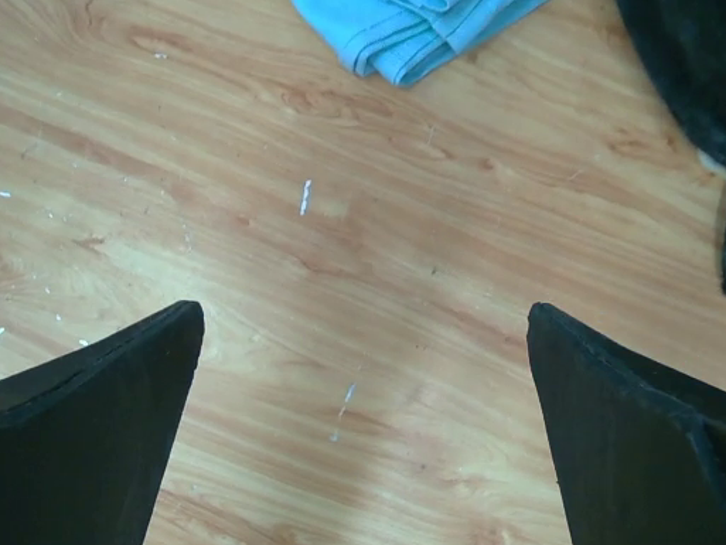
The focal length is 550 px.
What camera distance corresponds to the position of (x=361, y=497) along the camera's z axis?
0.385m

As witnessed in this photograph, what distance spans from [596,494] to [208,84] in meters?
0.392

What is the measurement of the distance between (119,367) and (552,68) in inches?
15.49

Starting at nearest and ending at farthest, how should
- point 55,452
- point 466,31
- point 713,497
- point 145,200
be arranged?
point 713,497 < point 55,452 < point 466,31 < point 145,200

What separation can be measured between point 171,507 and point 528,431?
251mm

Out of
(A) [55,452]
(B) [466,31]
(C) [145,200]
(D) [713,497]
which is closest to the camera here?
(D) [713,497]

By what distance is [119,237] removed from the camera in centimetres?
40.4

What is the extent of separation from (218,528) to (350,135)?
291 millimetres

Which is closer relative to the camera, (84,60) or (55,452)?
(55,452)

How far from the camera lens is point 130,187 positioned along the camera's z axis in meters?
0.407

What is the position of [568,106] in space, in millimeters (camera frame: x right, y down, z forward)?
(155, -125, 403)

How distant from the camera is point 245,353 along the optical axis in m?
0.395

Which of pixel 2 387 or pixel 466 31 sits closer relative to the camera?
pixel 2 387

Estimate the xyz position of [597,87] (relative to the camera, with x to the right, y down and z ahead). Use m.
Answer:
(0.179, -0.141, 0.404)

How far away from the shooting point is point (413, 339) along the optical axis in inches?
15.47

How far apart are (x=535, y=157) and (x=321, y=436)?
0.253 metres

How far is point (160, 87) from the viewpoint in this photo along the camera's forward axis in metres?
0.412

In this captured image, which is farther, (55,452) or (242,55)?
(242,55)

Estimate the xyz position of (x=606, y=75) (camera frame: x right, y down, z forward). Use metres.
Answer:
(0.186, -0.150, 0.404)

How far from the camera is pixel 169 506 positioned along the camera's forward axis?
38.8 cm

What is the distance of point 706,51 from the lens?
1.061ft

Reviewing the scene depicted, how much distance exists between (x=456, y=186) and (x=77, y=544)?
34.4 cm

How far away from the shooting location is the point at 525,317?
392 mm
